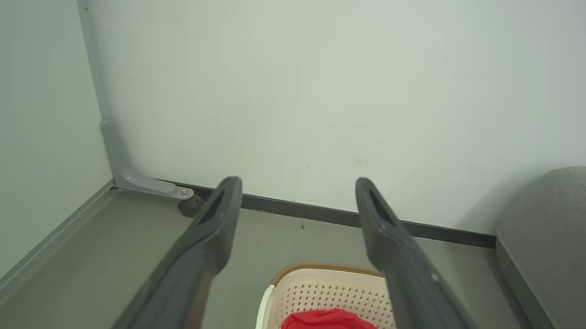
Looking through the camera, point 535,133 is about 23.6 inches away.
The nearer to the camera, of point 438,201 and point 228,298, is point 228,298.
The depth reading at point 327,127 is 25.7 inches.
